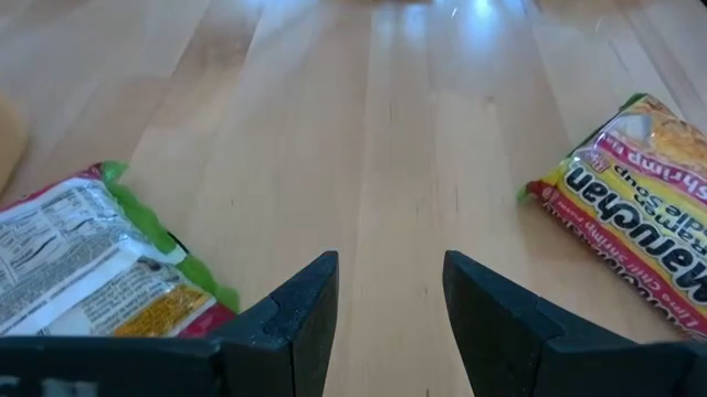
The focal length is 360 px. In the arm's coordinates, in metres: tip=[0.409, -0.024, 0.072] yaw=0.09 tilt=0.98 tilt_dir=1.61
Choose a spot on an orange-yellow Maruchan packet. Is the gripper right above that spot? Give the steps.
Orange-yellow Maruchan packet: at (624, 191)
Where the gripper would land: (368, 334)
Gap right in the image ≈ 0.126 m
Gap up in the image ≈ 0.058 m
Image right, in the arm's axes = (cos(yaw), sin(yaw)) = (cos(0.09), sin(0.09)) = (0.996, 0.090)
Image up, in the arm's axes = (-sin(yaw), cos(yaw)) = (-0.090, 0.996)
Move = gap right × image right + gap up × image up = 0.126 × (0.996, 0.090) + 0.058 × (-0.090, 0.996) = (0.120, 0.069) m
Target = tip + move = (0.409, -0.024) + (0.120, 0.069) = (0.529, 0.045) m
Distance to move = √(0.120² + 0.069²) = 0.138 m
Lined up (within 0.02 m)? 0.138 ≥ 0.02, so no
